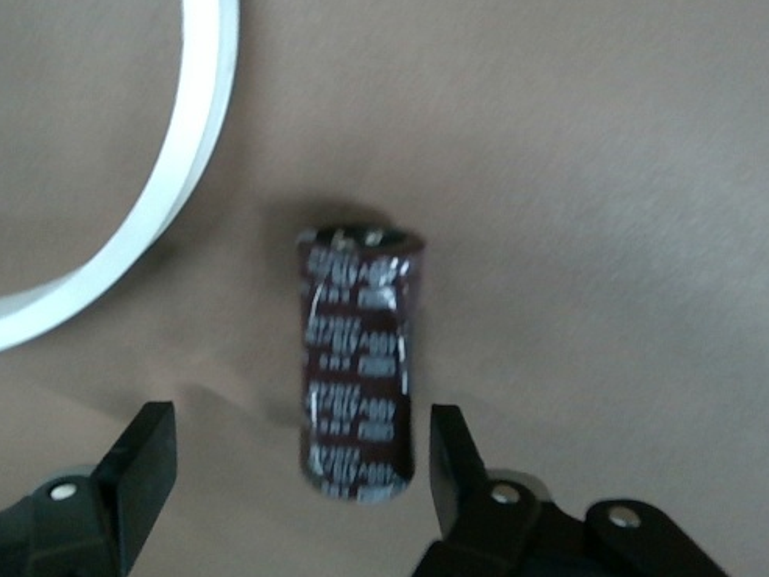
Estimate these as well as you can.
Please report the left/right offset of the dark cylindrical electrolytic capacitor from the gripper. 0.016 metres right
Up or down from the gripper's aim in the wrist cam: how far to the dark cylindrical electrolytic capacitor? 0.033 metres up
